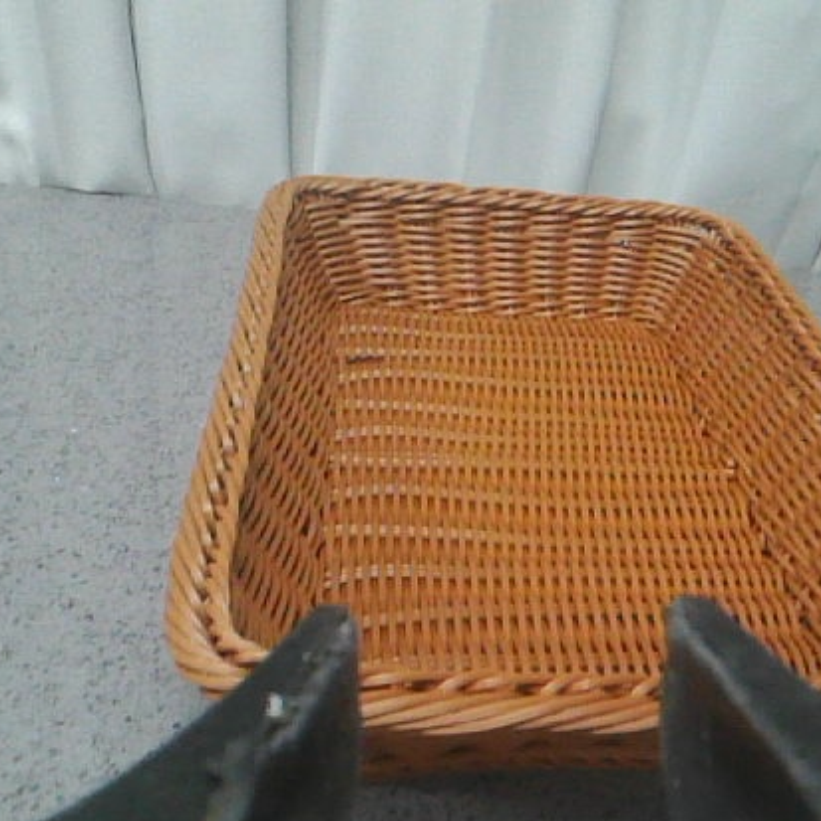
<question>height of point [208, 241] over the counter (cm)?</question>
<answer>Relative to the counter, the height of point [208, 241] is 0.0cm.</answer>
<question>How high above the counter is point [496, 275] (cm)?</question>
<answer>Measured up from the counter, point [496, 275] is at 3.3cm.</answer>
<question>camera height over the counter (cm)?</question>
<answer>The lens's height over the counter is 24.4cm.</answer>
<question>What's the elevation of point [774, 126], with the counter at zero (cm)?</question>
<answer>Relative to the counter, the height of point [774, 126] is 9.7cm.</answer>
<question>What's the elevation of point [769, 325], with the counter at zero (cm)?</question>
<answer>Point [769, 325] is 6.0cm above the counter.</answer>
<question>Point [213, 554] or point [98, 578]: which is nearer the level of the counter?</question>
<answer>The one that's lower is point [98, 578].</answer>
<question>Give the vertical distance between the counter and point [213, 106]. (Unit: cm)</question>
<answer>Point [213, 106] is 6.2cm above the counter.</answer>
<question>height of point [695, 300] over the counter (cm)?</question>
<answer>Point [695, 300] is 3.8cm above the counter.</answer>
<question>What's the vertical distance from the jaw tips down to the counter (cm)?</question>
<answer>The tool tip's height over the counter is 15.3cm.</answer>
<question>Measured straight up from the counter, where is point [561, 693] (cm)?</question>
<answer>Relative to the counter, the height of point [561, 693] is 6.6cm.</answer>
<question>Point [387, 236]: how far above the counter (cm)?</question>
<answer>Relative to the counter, the height of point [387, 236] is 4.6cm.</answer>
